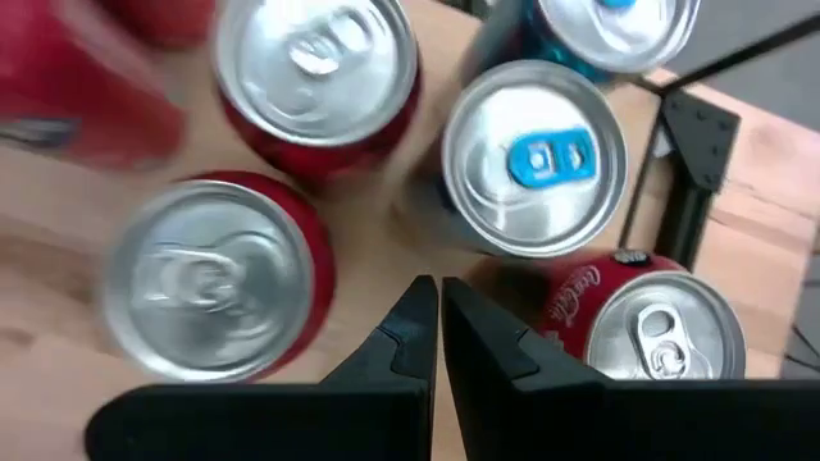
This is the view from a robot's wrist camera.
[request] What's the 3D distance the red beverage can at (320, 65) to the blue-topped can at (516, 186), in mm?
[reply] 63
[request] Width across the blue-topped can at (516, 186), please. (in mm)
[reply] 51
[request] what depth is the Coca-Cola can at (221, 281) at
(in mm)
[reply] 111
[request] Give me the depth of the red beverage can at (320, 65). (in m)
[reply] 0.115
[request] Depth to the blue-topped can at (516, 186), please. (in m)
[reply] 0.111
